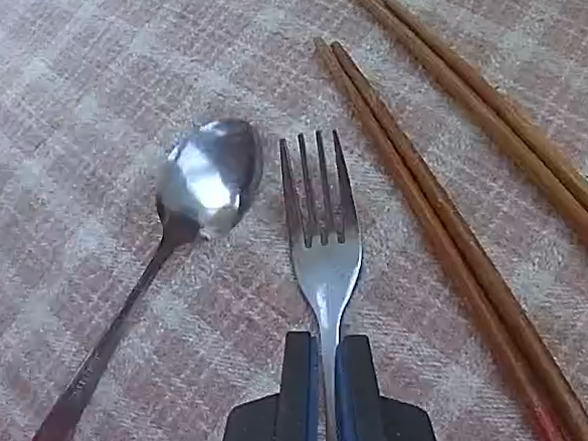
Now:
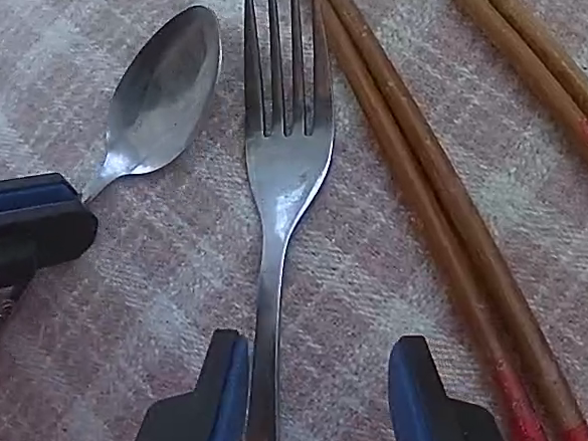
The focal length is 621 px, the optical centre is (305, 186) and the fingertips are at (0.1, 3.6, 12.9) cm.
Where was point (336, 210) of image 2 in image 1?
[401, 299]
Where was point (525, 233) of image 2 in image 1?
[548, 307]
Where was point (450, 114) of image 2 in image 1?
[486, 220]
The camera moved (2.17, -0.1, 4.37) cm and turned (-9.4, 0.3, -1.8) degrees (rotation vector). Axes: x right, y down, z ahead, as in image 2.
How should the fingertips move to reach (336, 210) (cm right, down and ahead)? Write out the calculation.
Match in image 1: (401, 299)
Lens distortion: small
Without the rotation = (401, 299) rotated by (9.4, -0.3, 1.8) degrees = (394, 199)
Shift in x = 394 − 336 = 58 px
Pixels from centre = 394 − 305 = 89 px
Depth = (focal length × move right − pixels from centre × move ahead) ÷ shift = (621 × 2.17 − 89 × 4.37) ÷ 58 = (1347.57 − 388.93) ÷ 58 = 958.64 ÷ 58 = 16.5 cm
Right of the camera = (x − centre x) × depth ÷ focal length = (336 − 305) × 16.5 ÷ 621 = 0.8 cm
Down from the camera = (y − centre y) × depth ÷ focal length = (210 − 186) × 16.5 ÷ 621 = 0.6 cm
From the fingertips = (right, down, depth) − fingertips = (0.8, 0.6, 16.5) − (0.1, 3.6, 12.9) = (0.7, -3.0, 3.6) cm
Is that point where the fingertips would close? no
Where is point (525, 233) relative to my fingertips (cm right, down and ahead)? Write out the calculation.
Match in image 1: (548, 307)
Lens distortion: too large to triangulate
Depth by eye ≈ 14.3 cm
Right of the camera ≈ 5.3 cm
Down from the camera ≈ 1.1 cm
From the fingertips = (right, down, depth) − fingertips = (5.3, 1.1, 14.3) − (0.1, 3.6, 12.9) = (5.2, -2.5, 1.4) cm
Is that point where the fingertips would close? no
